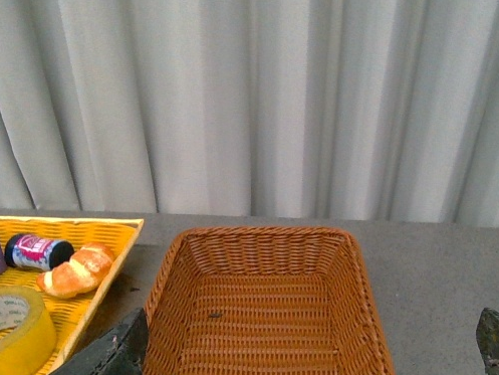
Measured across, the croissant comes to 48 millimeters.
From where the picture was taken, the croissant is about 503 millimeters away.
